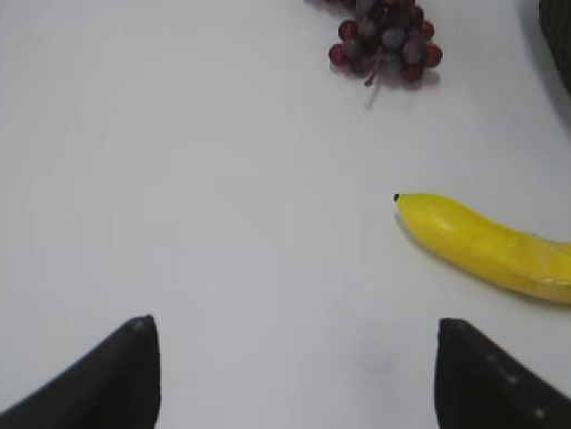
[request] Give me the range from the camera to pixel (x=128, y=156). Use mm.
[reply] 397
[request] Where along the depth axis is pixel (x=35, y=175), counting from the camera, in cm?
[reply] 38.8
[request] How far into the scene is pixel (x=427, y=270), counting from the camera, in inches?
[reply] 13.7
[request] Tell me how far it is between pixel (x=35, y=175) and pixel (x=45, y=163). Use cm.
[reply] 1.2
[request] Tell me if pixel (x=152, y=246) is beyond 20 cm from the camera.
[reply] yep
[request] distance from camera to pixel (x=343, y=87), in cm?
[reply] 43.6
